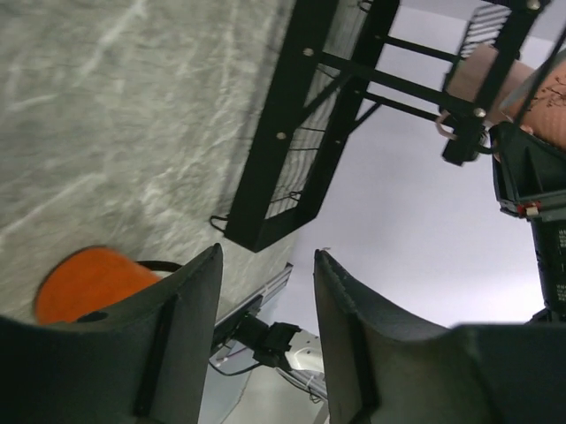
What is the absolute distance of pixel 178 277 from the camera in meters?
0.106

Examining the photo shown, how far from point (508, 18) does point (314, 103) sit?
0.196m

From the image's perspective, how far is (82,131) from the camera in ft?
0.808

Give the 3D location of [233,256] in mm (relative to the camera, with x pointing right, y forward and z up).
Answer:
(-83, 591, -72)

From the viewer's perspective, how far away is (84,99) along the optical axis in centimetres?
23.7

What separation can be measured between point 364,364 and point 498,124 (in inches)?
14.62

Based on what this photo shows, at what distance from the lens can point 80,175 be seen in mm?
260

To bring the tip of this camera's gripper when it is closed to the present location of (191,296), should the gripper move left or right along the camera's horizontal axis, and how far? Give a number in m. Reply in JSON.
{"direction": "left", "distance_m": 0.020}

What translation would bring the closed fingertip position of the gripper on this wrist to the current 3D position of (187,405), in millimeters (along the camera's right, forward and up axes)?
(-20, -54, -35)

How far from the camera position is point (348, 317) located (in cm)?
7.8

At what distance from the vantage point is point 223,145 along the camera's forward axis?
0.416m

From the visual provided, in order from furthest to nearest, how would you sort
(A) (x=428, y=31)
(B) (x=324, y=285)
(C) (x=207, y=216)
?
(A) (x=428, y=31), (C) (x=207, y=216), (B) (x=324, y=285)

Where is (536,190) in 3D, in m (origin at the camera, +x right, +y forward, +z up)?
(0.248, 0.333, 0.023)

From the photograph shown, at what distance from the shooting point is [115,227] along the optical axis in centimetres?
31.6

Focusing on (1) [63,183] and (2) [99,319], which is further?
(1) [63,183]

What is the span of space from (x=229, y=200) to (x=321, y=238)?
504 millimetres

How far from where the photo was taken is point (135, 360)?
2.45 inches

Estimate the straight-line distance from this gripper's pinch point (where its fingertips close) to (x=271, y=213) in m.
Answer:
0.502

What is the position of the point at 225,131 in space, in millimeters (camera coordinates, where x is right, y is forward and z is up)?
(-66, 407, 98)

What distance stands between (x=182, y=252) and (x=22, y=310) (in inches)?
7.53

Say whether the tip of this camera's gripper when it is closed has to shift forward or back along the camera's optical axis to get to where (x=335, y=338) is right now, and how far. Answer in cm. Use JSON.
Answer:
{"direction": "back", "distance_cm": 6.0}

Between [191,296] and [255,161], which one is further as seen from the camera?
[255,161]

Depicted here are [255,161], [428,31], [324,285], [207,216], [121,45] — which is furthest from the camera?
[428,31]

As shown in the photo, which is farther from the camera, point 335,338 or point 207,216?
point 207,216

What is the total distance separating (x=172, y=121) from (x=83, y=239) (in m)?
0.130

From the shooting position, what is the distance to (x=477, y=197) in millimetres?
783

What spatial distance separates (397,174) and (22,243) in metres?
0.773
